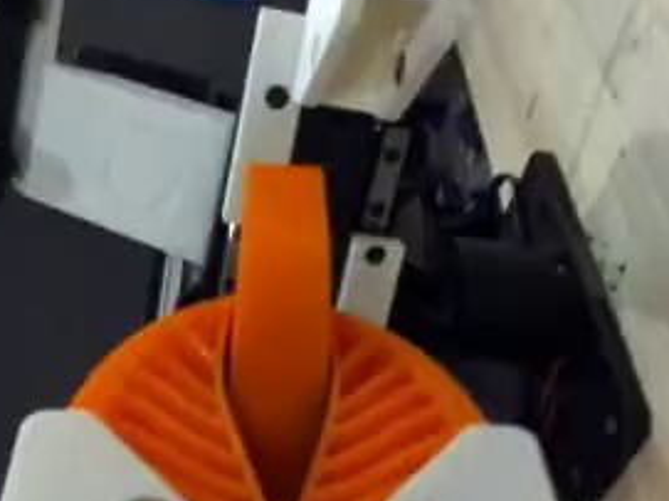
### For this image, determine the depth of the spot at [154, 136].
33.4 centimetres.

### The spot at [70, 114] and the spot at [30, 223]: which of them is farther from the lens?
The spot at [30, 223].

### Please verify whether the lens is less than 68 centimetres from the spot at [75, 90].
Yes.

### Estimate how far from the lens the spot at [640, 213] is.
43.0 centimetres.

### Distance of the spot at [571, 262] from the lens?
46.7 centimetres.

